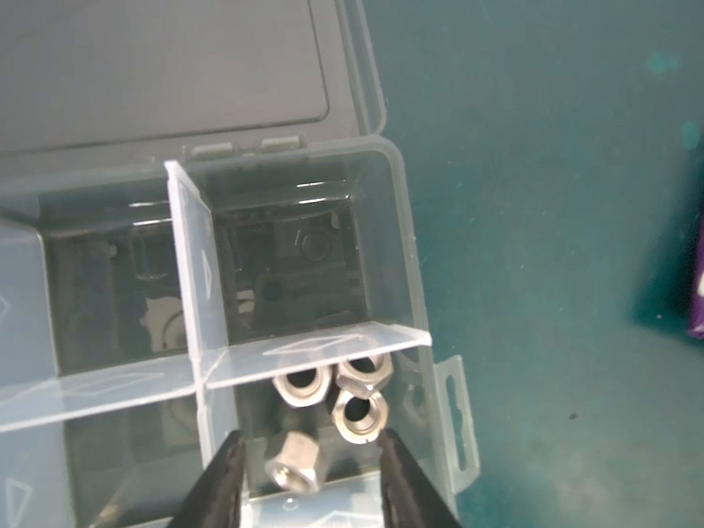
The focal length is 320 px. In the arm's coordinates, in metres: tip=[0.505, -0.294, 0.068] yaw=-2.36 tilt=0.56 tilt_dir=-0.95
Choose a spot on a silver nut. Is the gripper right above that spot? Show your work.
Silver nut: pixel (296, 461)
Spot straight below the gripper: (298, 412)
Offset right in the image ≈ -0.001 m
Offset up in the image ≈ -0.021 m
Image right, in the arm's axes = (cos(yaw), sin(yaw)) = (cos(-2.36), sin(-2.36)) = (-0.710, -0.704)
Image up, in the arm's axes = (-sin(yaw), cos(yaw)) = (0.704, -0.710)
Move = offset right × image right + offset up × image up = -0.001 × (-0.710, -0.704) + (-0.021) × (0.704, -0.710) = (-0.014, 0.016) m
Target = tip + move = (0.505, -0.294) + (-0.014, 0.016) = (0.491, -0.278) m
Length of the move = √((-0.014)² + 0.016²) = 0.021 m
Lined up (within 0.02 m)? 0.021 ≥ 0.02, so no
